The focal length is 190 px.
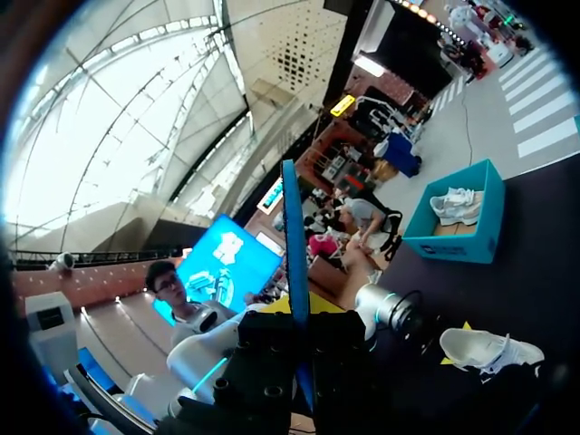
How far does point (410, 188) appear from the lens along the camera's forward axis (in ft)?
9.76

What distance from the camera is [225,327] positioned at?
439mm

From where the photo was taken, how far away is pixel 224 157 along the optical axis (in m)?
5.53

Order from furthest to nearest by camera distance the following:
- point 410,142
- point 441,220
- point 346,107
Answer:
point 346,107, point 410,142, point 441,220

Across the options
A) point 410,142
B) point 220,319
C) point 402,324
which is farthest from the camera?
point 410,142

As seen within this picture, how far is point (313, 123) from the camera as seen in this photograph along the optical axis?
6.49 m

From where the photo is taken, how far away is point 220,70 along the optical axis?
10.900 ft

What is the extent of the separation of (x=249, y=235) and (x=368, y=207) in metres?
1.19

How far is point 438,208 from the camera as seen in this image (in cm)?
61.5

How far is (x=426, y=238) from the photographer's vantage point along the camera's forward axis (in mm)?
525

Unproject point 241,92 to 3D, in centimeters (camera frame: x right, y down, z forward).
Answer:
(-181.6, -386.4, 450.3)

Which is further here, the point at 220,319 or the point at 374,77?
the point at 374,77

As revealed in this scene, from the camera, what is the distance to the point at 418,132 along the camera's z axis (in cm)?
404.0

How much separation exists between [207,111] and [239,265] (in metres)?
4.64

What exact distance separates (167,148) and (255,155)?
301.9cm

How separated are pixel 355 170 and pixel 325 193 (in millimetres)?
1224

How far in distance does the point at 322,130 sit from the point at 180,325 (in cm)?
711.8

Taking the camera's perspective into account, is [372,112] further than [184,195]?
No

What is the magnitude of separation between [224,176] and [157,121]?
312.9cm

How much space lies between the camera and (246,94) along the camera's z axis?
15.373 ft

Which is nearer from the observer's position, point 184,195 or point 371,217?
point 371,217

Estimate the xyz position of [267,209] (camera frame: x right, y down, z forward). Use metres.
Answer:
(-1.242, -0.469, 6.721)

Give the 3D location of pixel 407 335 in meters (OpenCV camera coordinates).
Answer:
(0.264, 0.285, 0.367)
